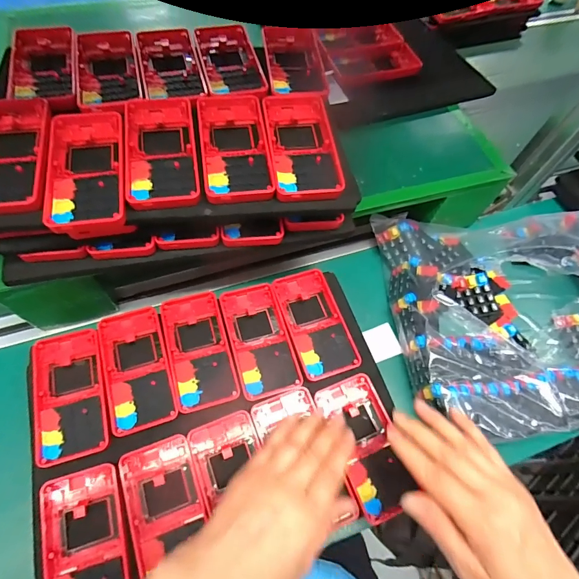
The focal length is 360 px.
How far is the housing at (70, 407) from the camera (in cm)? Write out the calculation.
Edge pixels: (61, 334), (72, 460)
Actual size ≈ 12.2 cm
Apparent size = √((72 - 61)² + (460 - 334)²) = 126 px
Distance from the camera = focal length × actual size / apparent size = 360 × 12.2 / 126 = 34.9 cm
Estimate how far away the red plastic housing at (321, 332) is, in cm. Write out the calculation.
Edge pixels: (296, 273), (335, 375)
Actual size ≈ 12.1 cm
Apparent size = √((335 - 296)² + (375 - 273)²) = 109 px
Distance from the camera = focal length × actual size / apparent size = 360 × 12.1 / 109 = 40.0 cm
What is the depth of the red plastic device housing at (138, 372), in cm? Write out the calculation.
Edge pixels: (124, 312), (146, 428)
Actual size ≈ 11.9 cm
Apparent size = √((146 - 124)² + (428 - 312)²) = 118 px
Distance from the camera = focal length × actual size / apparent size = 360 × 11.9 / 118 = 36.3 cm
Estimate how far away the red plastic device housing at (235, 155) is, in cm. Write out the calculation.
Edge pixels: (230, 95), (241, 202)
Actual size ≈ 10.2 cm
Apparent size = √((241 - 230)² + (202 - 95)²) = 108 px
Distance from the camera = focal length × actual size / apparent size = 360 × 10.2 / 108 = 34.0 cm
